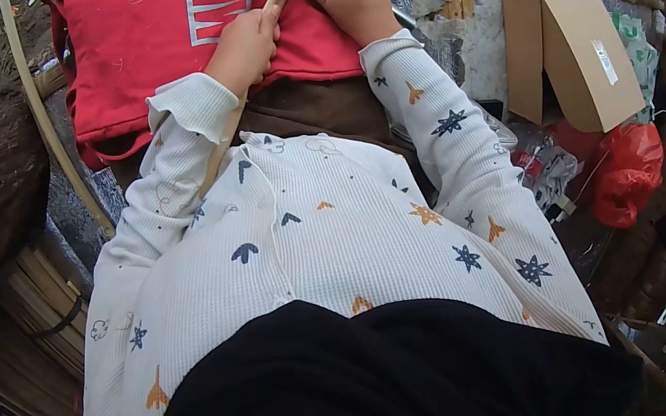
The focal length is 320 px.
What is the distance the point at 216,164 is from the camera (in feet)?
1.071

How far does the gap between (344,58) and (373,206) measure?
194 mm

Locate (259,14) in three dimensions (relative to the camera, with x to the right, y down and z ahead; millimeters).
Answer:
(-78, -200, 282)

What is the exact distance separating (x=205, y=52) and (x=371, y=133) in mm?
227

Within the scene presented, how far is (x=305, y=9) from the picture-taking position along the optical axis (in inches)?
11.79

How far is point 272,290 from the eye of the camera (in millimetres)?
183

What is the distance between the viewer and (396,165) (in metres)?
0.344

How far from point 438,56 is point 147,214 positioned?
20.15 inches

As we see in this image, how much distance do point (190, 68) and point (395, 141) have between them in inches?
11.44

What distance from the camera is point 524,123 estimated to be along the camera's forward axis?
0.668 metres

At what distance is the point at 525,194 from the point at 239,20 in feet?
1.141

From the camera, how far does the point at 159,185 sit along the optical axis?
0.882 ft

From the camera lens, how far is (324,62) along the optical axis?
32.6 cm

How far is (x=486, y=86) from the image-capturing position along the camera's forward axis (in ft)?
1.831

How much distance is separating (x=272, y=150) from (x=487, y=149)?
0.224 metres

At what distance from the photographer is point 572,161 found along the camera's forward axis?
2.101 feet

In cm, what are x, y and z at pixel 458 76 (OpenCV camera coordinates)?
(23.0, -24.0, 51.5)

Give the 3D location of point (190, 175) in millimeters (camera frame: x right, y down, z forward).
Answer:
(-137, -30, 284)
